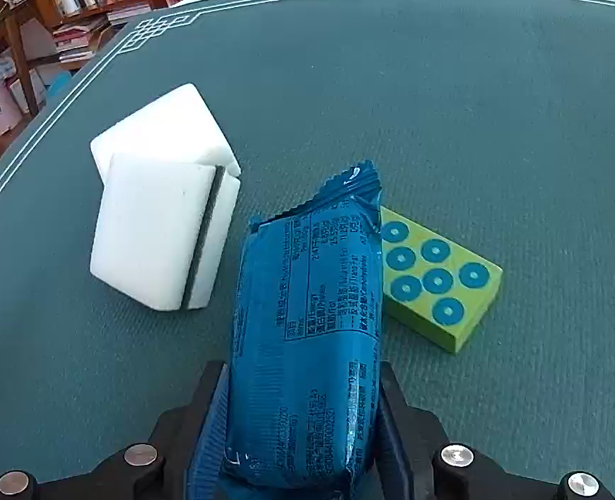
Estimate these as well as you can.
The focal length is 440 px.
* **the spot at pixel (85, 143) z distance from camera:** 0.272m.
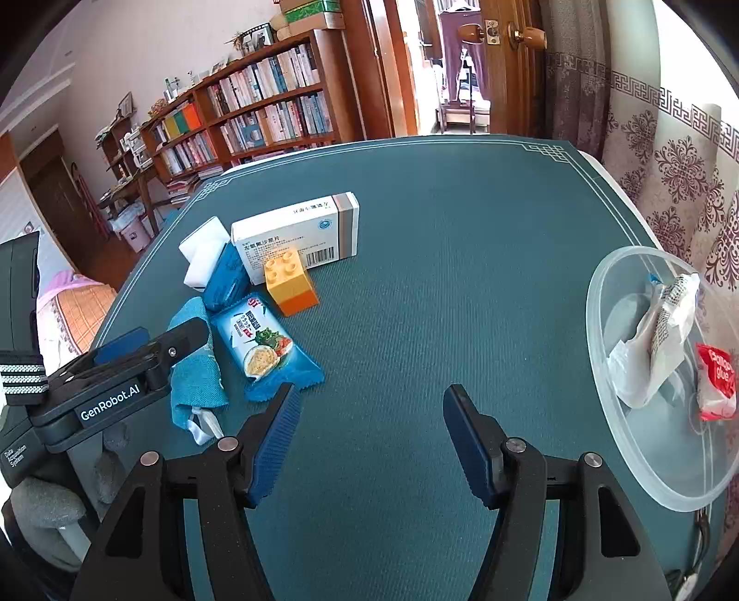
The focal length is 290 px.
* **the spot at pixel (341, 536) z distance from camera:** 0.129m.
